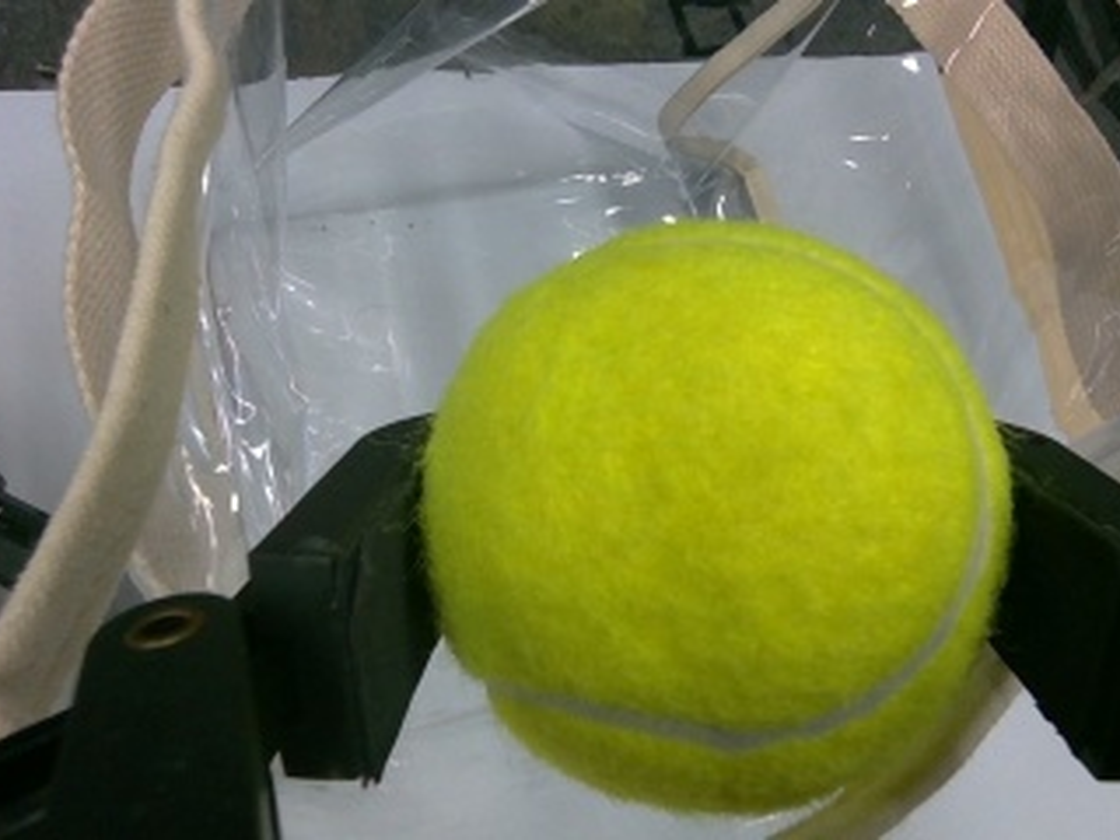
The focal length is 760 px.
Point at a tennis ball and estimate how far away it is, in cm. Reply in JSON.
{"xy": [715, 498], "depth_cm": 6.9}
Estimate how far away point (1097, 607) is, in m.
0.072
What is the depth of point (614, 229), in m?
0.335
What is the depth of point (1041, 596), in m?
0.080
